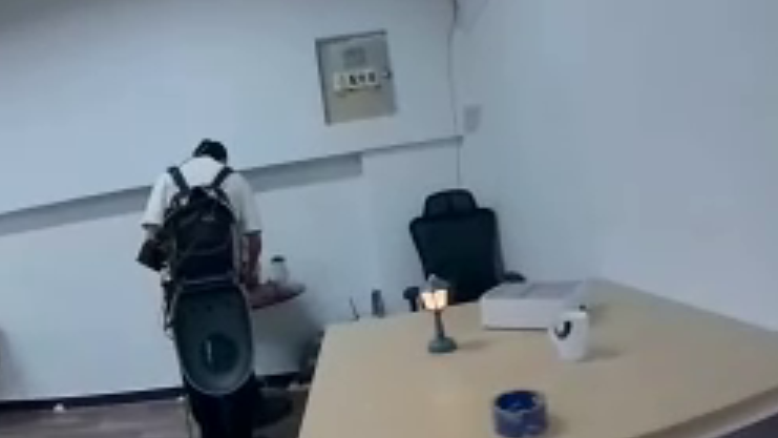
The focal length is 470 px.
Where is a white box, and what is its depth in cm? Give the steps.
Location: (518, 307)
Opposite edges: (480, 305), (571, 305)
Size in the image = 571 - 480 = 91 px
Actual size: about 24.9 cm
Distance = focal length * actual size / size in the image = 470 * 24.9 / 91 = 128.6 cm
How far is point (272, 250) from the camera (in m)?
2.981
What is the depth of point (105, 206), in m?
2.876
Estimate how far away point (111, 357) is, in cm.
291.3
